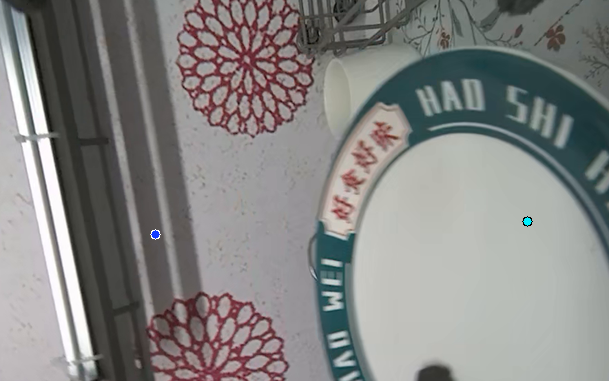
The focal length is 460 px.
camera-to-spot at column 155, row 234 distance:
0.551m
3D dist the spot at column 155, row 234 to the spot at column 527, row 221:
0.460m
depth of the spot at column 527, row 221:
0.177m
